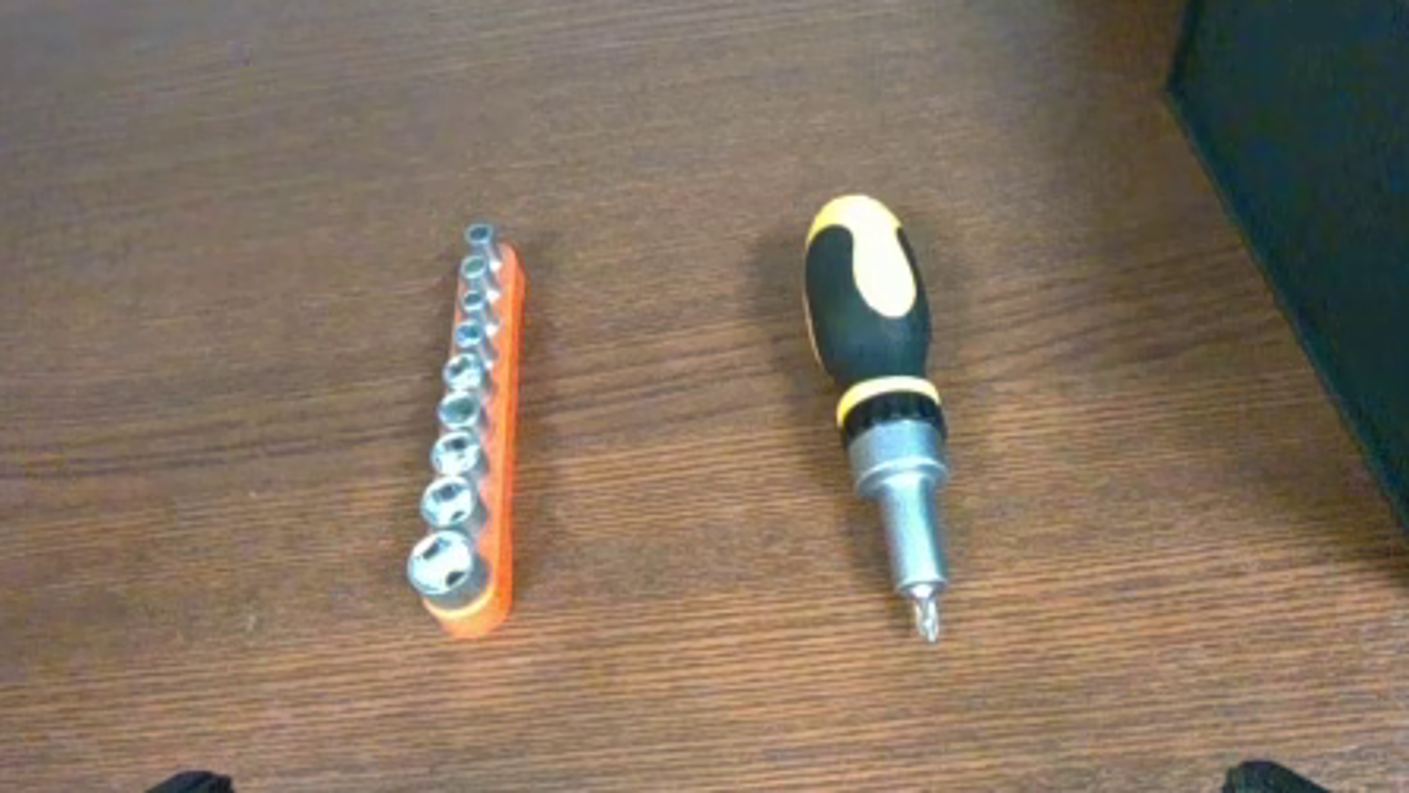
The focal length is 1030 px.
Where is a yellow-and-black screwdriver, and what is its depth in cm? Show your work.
Pixel: (864, 282)
Edge pixels: (841, 430), (939, 405)
Size in pixels = sqrt((939 - 841)**2 + (430 - 405)**2) = 101 px
Actual size ~ 2.3 cm
Distance = focal length * actual size / size in pixels = 1030 * 2.3 / 101 = 23.5 cm
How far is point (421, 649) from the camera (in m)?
0.24
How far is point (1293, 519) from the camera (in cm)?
23.1
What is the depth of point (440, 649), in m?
0.24
